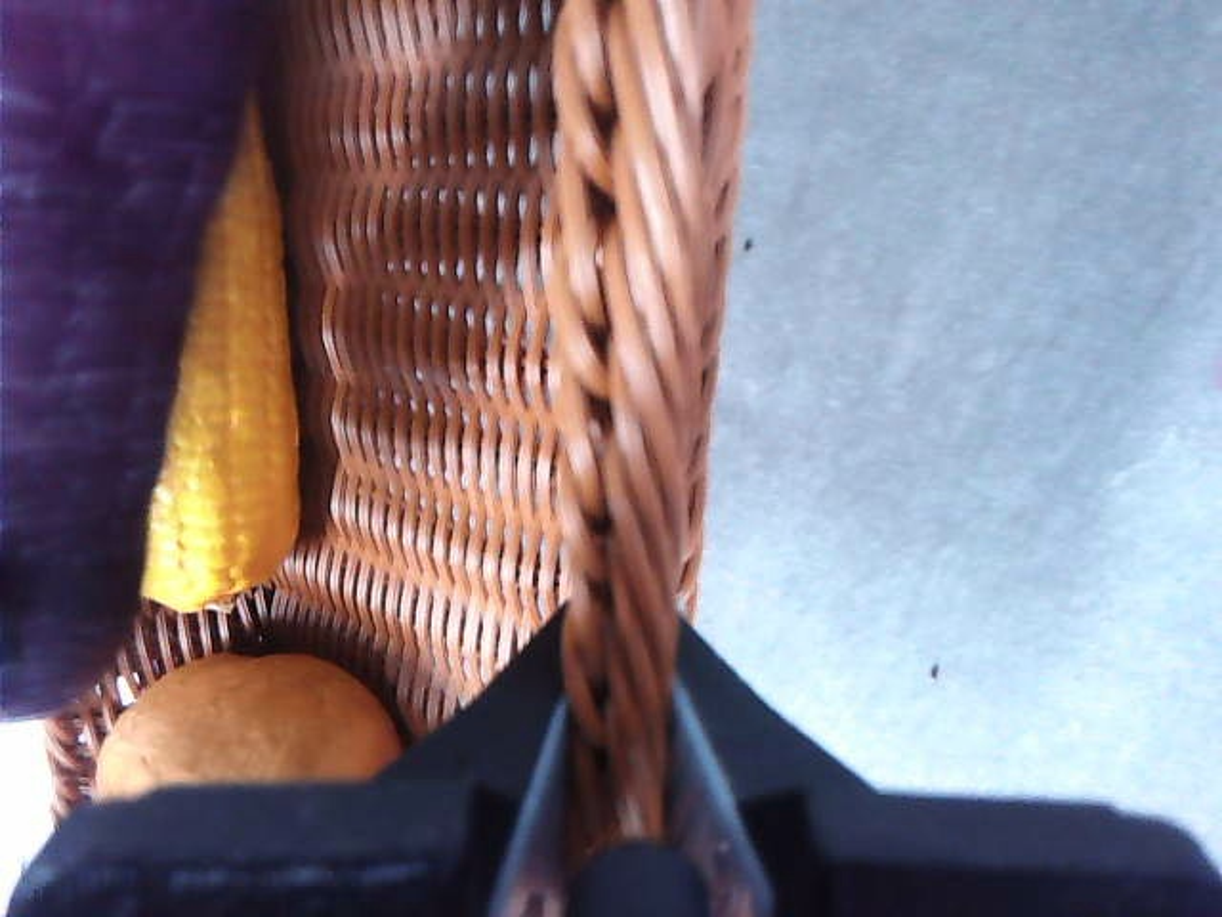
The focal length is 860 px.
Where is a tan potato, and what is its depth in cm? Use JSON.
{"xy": [226, 717], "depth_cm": 19.1}
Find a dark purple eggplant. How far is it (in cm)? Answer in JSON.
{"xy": [125, 90], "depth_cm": 15.4}
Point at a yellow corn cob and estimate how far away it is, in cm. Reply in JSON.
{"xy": [222, 516], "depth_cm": 19.3}
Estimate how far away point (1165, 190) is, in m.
0.265
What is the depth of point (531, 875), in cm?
7.1
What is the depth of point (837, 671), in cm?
31.3
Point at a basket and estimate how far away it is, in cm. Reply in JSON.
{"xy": [506, 172], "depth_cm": 16.7}
